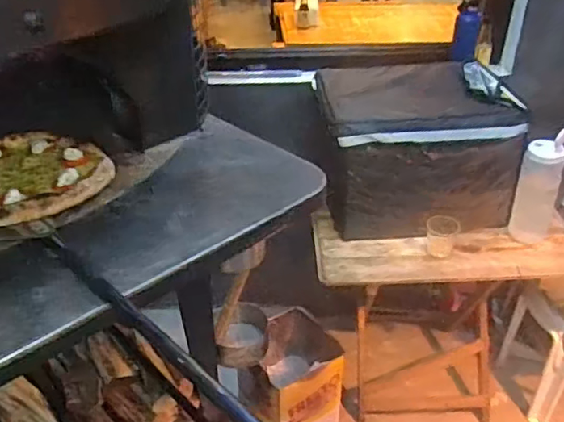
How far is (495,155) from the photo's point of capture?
146.5 cm

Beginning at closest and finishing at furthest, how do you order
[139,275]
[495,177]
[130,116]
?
1. [139,275]
2. [130,116]
3. [495,177]

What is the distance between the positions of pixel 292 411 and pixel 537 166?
0.910 metres

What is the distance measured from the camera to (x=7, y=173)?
90.0 cm

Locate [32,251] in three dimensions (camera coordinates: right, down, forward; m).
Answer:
(-0.324, 0.052, 0.740)

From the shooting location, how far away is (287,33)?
249.5cm

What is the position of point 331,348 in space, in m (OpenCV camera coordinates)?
(0.143, 0.398, 1.672)

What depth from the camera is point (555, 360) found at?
5.822 ft

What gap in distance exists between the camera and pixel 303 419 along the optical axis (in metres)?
1.621

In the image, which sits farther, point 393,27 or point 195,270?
point 393,27

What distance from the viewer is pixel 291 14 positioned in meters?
2.466

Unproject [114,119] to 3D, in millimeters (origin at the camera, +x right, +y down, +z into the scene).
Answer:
(-290, -159, 986)

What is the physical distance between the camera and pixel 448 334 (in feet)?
7.291

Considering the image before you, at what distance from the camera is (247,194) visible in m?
0.878

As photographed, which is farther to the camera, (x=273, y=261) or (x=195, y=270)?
(x=273, y=261)

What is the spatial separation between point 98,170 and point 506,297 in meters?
1.661

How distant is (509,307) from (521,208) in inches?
25.89

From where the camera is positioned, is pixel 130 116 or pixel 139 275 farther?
pixel 130 116

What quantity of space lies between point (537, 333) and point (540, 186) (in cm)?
64.3

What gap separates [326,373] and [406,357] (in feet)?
1.914

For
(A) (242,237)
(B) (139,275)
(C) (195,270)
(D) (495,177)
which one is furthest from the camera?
(D) (495,177)

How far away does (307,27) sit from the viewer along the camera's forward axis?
8.143 ft

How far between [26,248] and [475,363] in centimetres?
162.2
